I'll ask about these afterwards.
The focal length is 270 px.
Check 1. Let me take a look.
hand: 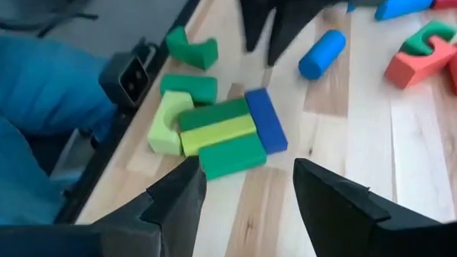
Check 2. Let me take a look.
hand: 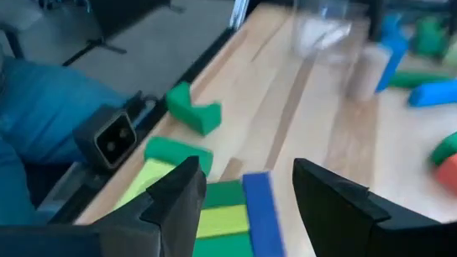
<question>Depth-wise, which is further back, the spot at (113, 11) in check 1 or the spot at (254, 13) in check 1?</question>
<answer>spot at (113, 11) in check 1</answer>
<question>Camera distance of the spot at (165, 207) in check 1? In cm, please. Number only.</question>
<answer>6.6</answer>
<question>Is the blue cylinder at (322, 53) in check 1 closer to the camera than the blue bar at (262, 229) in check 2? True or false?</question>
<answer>false</answer>
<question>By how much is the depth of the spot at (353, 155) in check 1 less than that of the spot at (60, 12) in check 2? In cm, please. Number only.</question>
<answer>225.2</answer>
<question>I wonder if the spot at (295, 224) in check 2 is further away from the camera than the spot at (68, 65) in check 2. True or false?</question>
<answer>false</answer>
